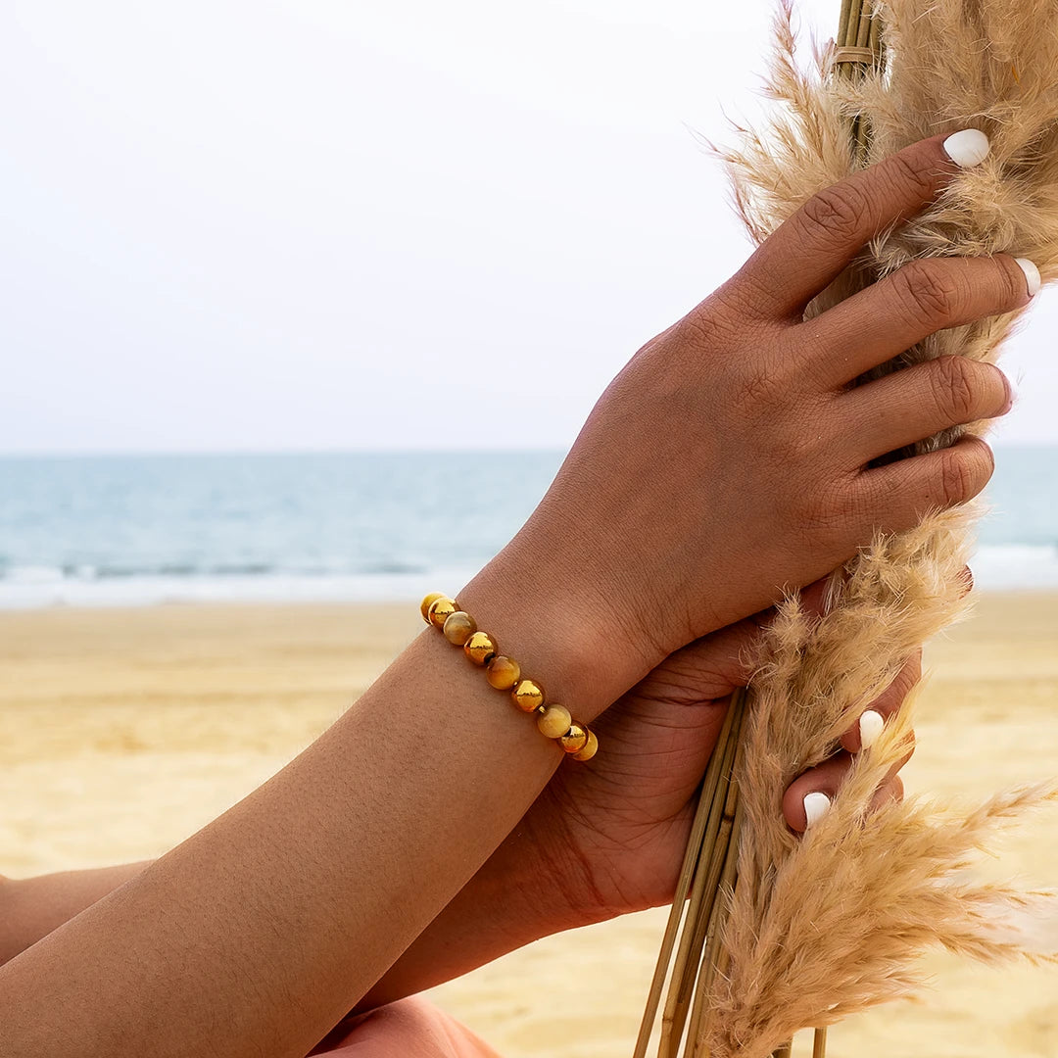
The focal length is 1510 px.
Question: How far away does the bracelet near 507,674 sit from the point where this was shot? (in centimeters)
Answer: 40.9 cm

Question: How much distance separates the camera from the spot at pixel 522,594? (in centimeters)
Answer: 42.3 cm

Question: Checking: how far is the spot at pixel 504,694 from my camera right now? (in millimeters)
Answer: 412 mm

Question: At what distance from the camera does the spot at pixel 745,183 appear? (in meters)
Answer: 0.448 m

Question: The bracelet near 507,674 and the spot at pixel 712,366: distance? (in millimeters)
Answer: 102 mm

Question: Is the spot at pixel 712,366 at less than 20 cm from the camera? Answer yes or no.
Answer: no

